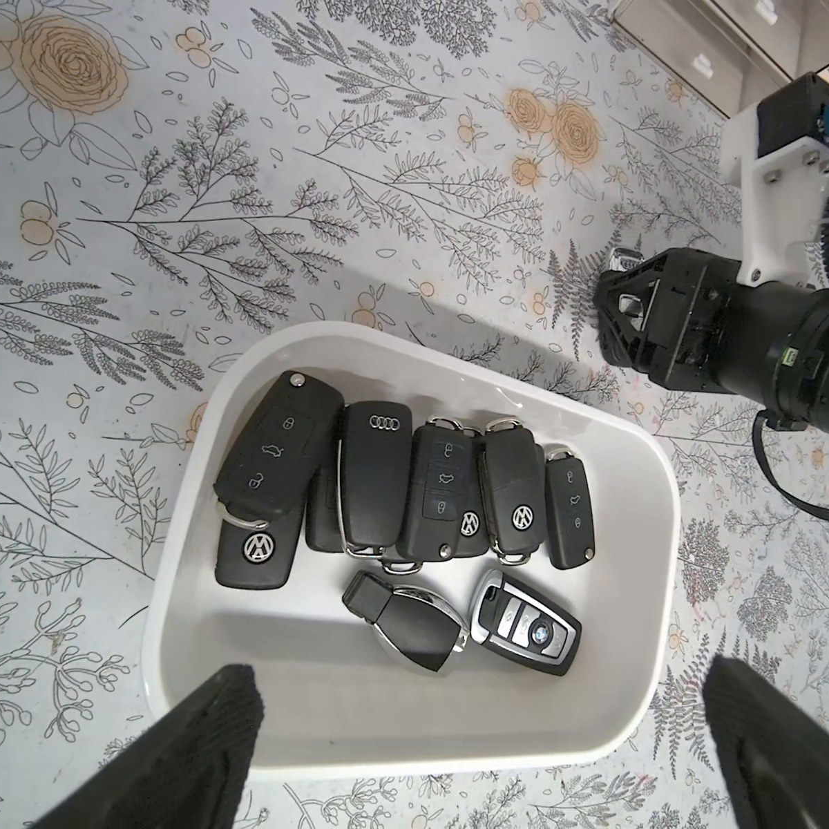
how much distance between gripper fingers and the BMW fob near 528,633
Close to 19.8 centimetres.
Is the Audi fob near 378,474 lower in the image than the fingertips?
No.
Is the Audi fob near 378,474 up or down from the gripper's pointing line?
It's down.
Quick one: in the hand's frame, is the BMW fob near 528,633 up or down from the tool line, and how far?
Go 14.5 centimetres down.
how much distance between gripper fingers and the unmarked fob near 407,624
Close to 16.6 centimetres.
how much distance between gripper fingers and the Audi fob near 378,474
Close to 13.7 centimetres.
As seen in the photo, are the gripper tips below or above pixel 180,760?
In the photo, the gripper tips are above pixel 180,760.
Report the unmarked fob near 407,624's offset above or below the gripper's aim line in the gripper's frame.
It's 11.6 centimetres down in the gripper's frame.
